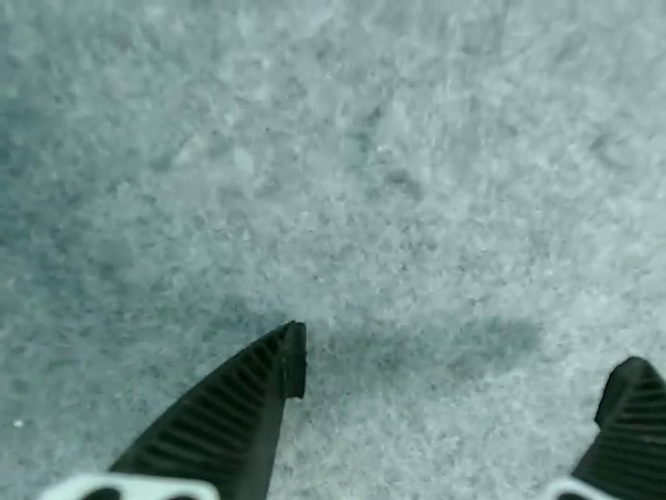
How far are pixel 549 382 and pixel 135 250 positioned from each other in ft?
0.380

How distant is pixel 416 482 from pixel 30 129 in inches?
5.36

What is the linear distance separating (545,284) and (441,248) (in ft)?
0.098

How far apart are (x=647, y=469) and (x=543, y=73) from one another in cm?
8.5

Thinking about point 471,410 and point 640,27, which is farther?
point 471,410

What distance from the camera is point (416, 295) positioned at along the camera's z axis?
0.123 metres

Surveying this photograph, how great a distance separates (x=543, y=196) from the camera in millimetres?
118

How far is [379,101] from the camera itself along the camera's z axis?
4.34 inches

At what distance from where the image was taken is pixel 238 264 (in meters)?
0.118

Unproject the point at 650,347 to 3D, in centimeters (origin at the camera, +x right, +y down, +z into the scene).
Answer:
(8.5, 2.7, 13.0)

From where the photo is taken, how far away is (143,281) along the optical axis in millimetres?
118

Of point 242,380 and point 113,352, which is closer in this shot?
point 242,380

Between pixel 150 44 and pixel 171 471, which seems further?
pixel 150 44

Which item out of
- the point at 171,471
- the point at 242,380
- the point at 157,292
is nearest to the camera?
the point at 171,471

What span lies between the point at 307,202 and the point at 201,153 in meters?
0.027

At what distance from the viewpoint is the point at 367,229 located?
11.8cm

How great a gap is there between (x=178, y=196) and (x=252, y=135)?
0.023m

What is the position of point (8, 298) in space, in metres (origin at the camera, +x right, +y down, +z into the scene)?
(-0.083, 0.012, 0.117)

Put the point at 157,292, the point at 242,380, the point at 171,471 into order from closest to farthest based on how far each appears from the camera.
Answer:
the point at 171,471
the point at 242,380
the point at 157,292

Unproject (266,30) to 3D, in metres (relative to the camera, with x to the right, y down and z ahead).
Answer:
(-0.017, -0.049, 0.105)

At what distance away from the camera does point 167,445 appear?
0.269ft

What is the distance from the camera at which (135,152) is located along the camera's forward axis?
11.0 centimetres

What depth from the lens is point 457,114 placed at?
0.112m
